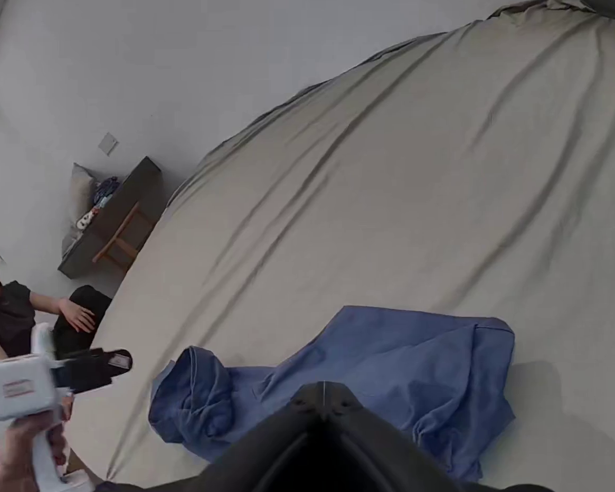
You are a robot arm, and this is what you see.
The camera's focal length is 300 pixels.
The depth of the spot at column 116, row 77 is 125.0 cm.
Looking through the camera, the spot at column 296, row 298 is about 41.6 cm away.
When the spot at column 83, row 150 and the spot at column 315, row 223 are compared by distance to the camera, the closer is the spot at column 315, row 223.
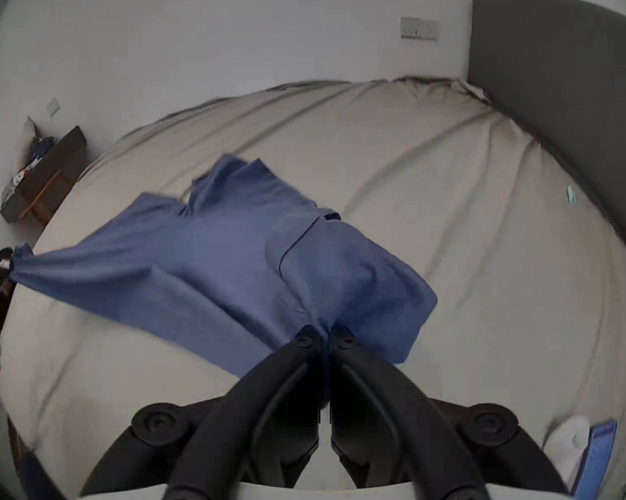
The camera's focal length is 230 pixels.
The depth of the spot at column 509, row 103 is 51.0 cm.
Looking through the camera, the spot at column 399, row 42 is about 66.7 cm away.
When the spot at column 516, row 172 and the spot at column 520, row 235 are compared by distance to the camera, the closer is the spot at column 520, row 235.
